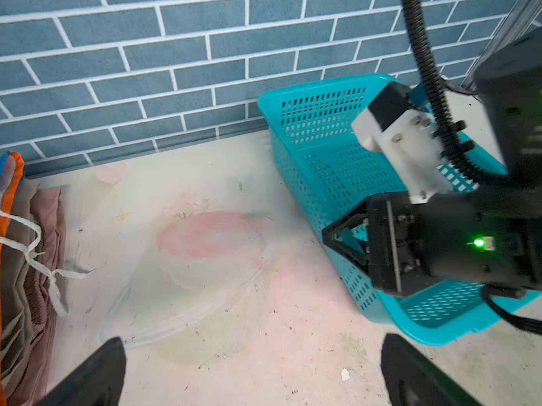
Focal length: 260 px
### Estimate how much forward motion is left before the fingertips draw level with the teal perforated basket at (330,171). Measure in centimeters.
approximately 36.1 centimetres

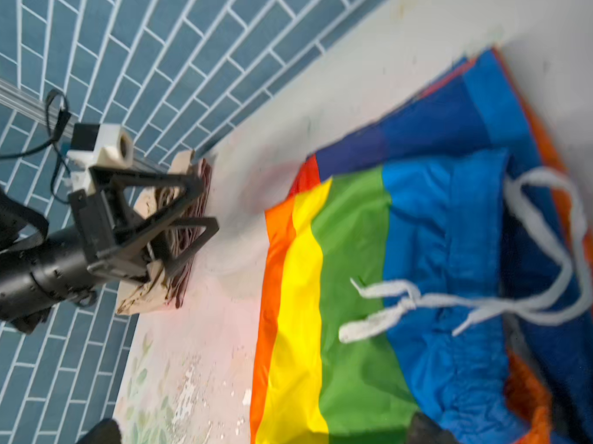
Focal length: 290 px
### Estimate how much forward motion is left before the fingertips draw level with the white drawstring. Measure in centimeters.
approximately 5.8 centimetres

